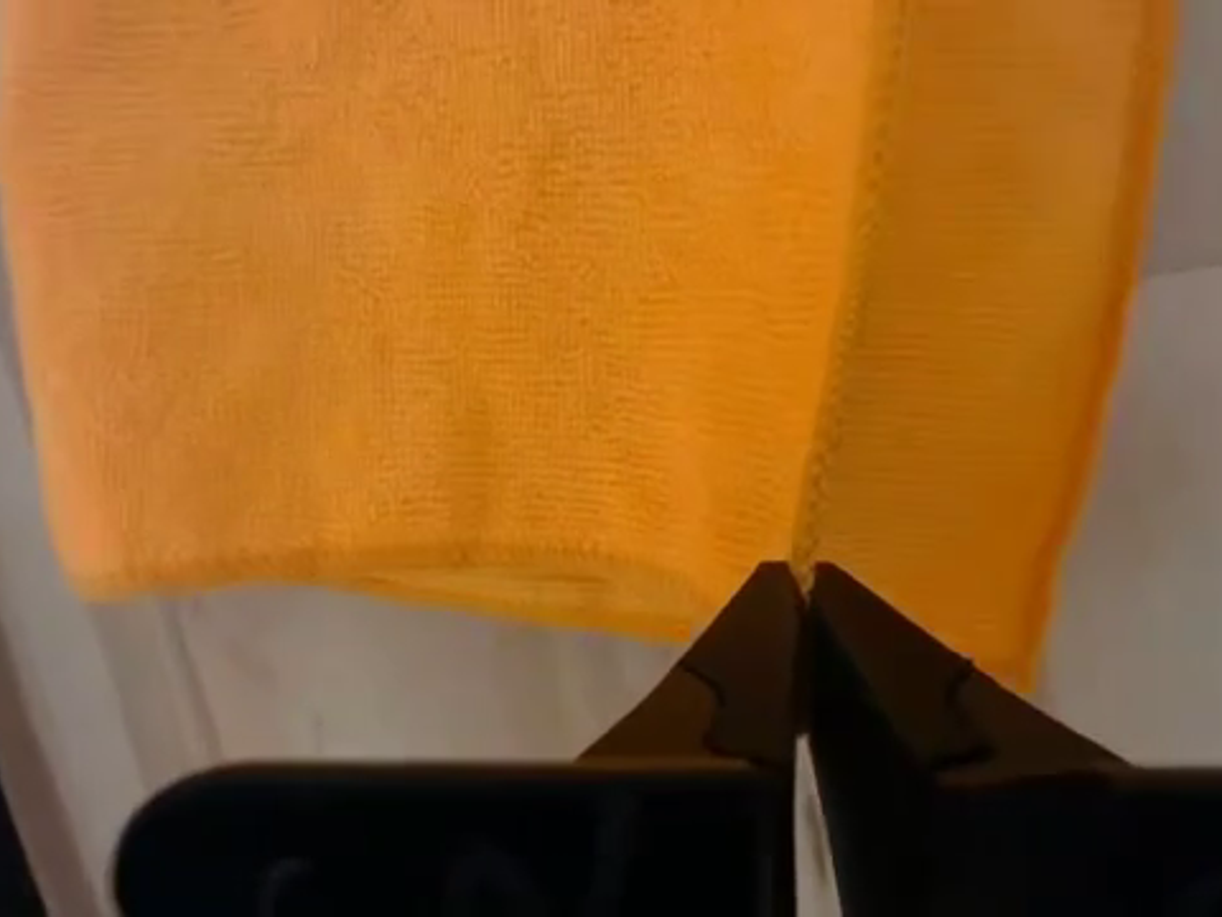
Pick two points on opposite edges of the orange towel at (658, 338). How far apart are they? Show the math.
Actual span: about 19.6 cm
Edge pixels: (24, 338), (1116, 338)
Span in pixels = 1116 - 24 = 1092 px
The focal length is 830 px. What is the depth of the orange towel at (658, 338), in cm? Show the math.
Depth = focal length * actual span / span in pixels = 830 * 19.6 / 1092 = 14.9 cm
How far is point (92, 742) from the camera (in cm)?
19.3
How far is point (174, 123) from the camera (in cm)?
14.5
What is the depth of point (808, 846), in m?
0.165
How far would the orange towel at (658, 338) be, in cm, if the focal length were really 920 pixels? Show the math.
Depth = focal length * actual span / span in pixels = 920 * 19.6 / 1092 = 16.5 cm
